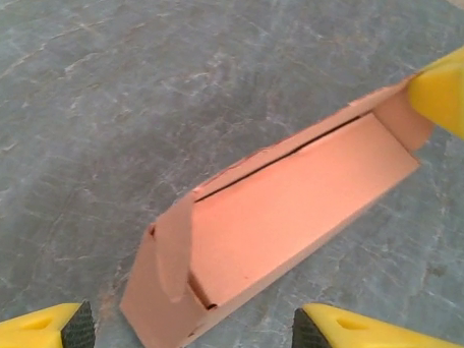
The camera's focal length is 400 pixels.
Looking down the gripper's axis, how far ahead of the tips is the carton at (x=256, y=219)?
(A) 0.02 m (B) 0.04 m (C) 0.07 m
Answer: (C)
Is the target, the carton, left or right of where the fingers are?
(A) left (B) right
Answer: (B)
